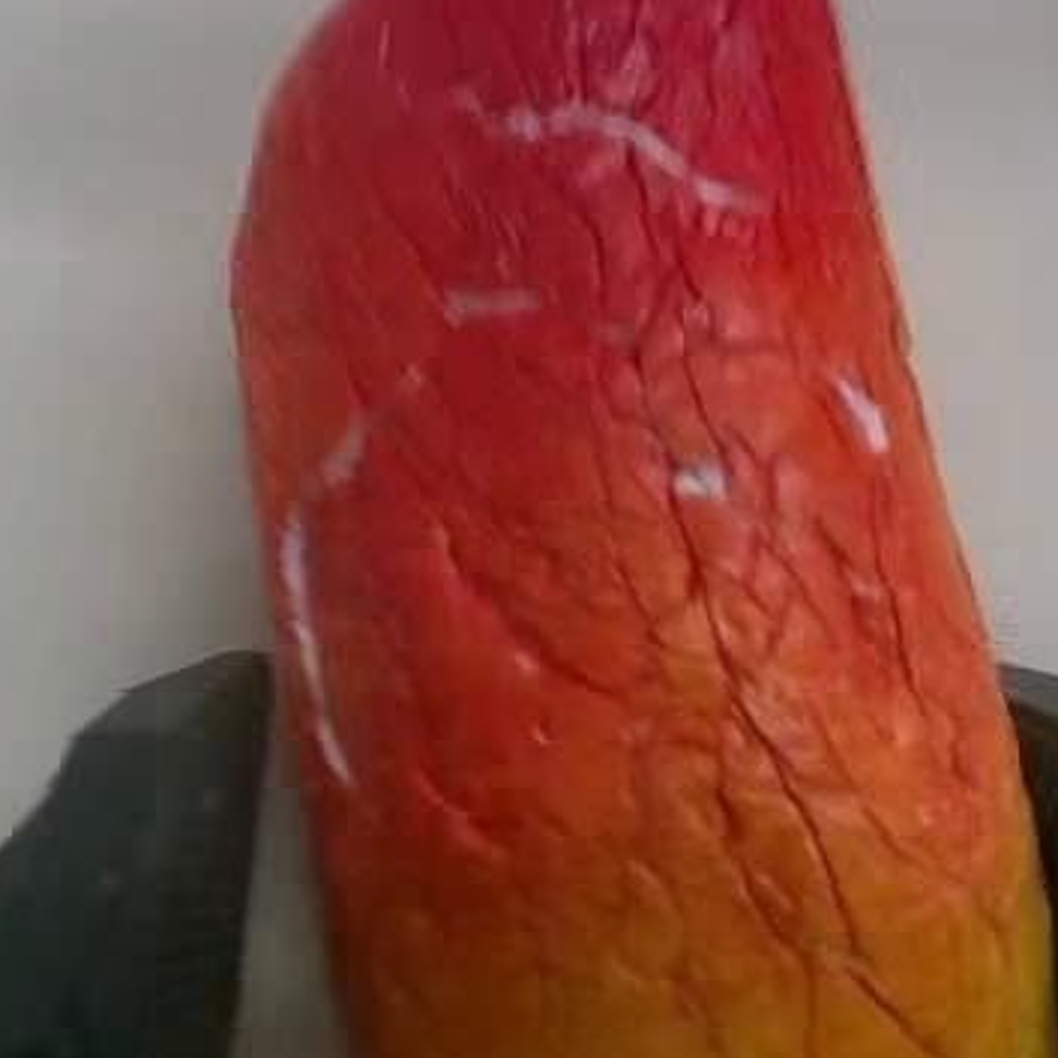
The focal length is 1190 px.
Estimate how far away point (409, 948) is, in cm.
6.7
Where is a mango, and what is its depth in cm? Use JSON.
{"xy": [642, 657], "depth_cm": 6.5}
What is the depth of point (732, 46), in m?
0.07
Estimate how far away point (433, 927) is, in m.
0.07
